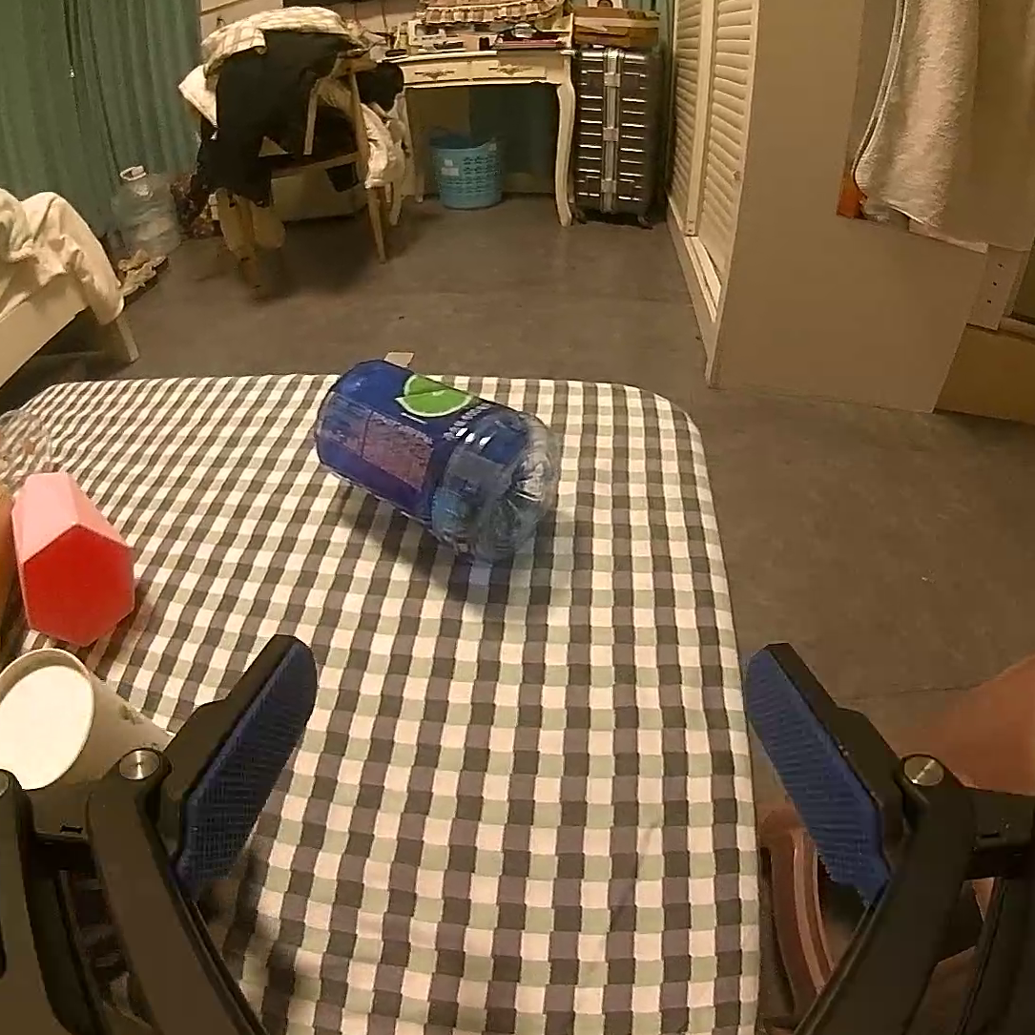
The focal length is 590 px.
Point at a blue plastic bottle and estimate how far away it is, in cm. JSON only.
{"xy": [439, 458], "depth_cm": 24.4}
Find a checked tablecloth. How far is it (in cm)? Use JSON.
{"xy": [496, 796], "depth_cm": 19.4}
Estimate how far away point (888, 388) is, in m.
1.214
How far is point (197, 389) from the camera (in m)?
0.396
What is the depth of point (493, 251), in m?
1.950
